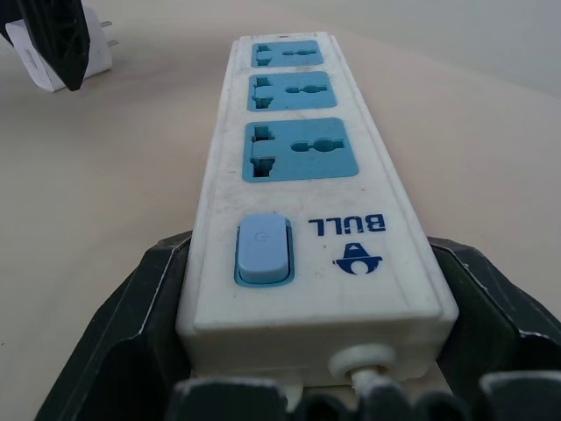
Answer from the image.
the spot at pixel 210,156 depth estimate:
11 cm
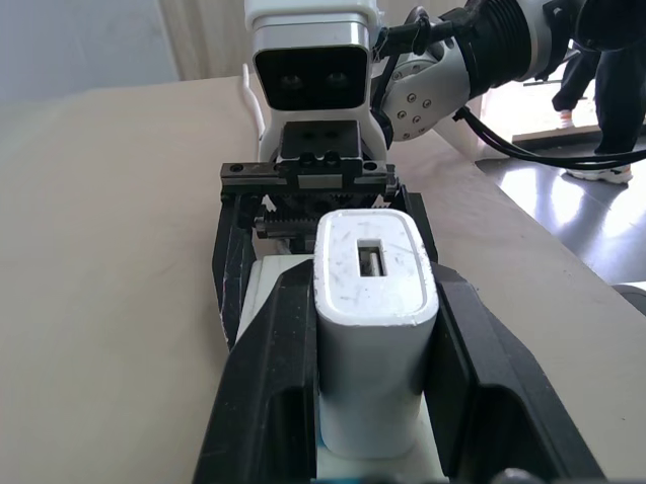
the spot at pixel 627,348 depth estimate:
16 cm
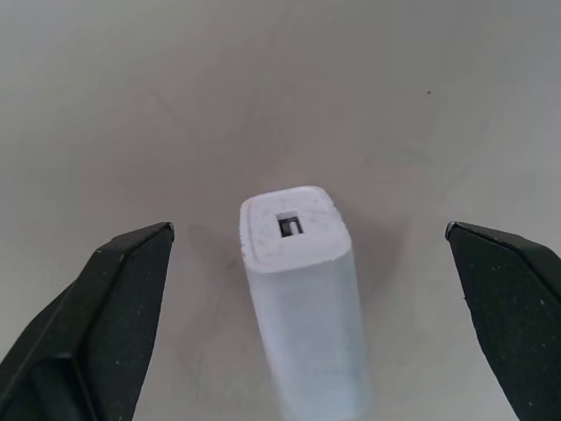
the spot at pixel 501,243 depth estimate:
8 cm
